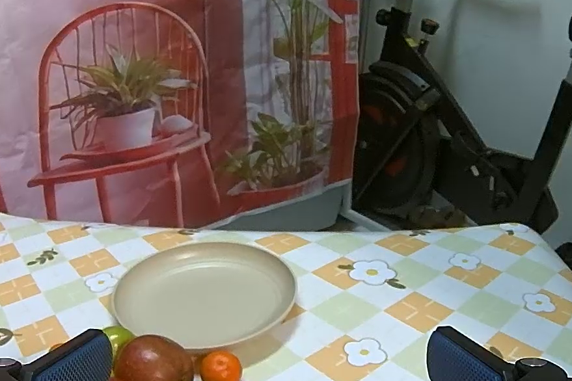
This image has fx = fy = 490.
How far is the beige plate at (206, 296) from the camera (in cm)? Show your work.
True size ≈ 19.3 cm
Edge pixels: (113, 296), (294, 296)
Apparent size = 294 - 113 = 181 px
Distance from the camera = focal length · true size / apparent size = 490 · 19.3 / 181 = 52.2 cm
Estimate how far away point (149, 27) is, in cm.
99.9
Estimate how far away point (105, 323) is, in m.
0.49
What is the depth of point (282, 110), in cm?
130.0
